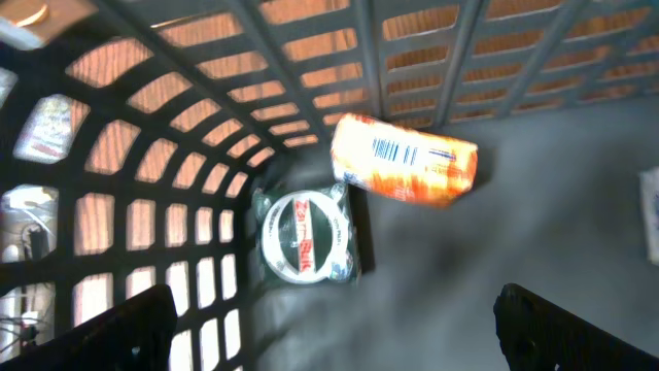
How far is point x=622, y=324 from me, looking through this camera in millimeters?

About 189 mm.

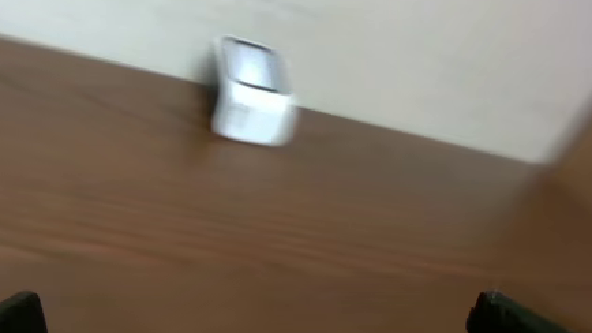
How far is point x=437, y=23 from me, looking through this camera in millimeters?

About 737 mm.

